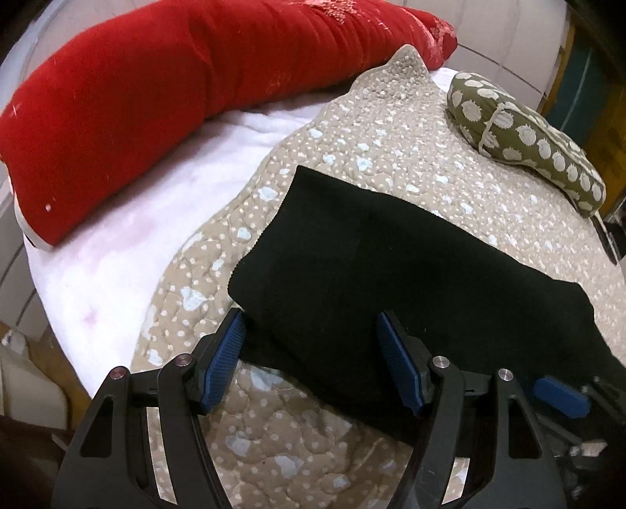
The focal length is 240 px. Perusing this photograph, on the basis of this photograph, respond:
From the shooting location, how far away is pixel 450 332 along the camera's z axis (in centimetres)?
11.1

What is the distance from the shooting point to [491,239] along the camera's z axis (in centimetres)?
17.4

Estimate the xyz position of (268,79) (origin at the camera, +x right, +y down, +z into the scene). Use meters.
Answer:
(-0.049, -0.208, 0.226)

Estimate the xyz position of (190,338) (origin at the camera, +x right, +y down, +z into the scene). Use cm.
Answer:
(-6.0, 4.2, 10.7)

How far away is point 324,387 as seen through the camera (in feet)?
0.34

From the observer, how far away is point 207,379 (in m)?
0.07

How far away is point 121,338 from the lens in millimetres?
103

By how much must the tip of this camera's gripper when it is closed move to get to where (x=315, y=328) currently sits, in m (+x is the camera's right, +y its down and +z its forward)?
(0.003, -0.002, -0.025)

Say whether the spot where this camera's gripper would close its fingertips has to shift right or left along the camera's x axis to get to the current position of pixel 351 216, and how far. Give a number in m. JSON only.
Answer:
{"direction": "right", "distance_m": 0.025}

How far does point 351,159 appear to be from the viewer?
207mm

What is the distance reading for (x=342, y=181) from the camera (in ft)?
0.49

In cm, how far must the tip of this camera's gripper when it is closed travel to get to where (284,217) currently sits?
6.0

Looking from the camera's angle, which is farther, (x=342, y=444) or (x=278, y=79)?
(x=278, y=79)

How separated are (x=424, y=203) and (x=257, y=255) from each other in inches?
5.99

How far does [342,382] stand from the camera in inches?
3.86

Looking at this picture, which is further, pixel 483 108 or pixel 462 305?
pixel 483 108

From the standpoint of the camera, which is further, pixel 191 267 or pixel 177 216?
pixel 177 216

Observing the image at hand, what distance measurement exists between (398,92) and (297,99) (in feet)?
0.64

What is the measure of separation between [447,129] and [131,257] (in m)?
0.44

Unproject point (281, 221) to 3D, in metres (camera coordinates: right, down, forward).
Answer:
(-0.016, -0.020, 0.136)

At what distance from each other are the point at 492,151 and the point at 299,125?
296 millimetres

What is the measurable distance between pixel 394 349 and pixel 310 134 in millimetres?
207

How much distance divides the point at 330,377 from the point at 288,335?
27 mm

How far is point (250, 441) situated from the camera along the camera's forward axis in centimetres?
8.6

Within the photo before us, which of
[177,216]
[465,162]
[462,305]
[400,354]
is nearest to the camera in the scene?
[400,354]

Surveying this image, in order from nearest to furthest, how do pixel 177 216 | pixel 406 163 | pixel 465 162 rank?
pixel 177 216 < pixel 406 163 < pixel 465 162

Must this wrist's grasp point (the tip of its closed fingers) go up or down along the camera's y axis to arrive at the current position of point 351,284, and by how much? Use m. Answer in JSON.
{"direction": "up", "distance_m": 0.021}
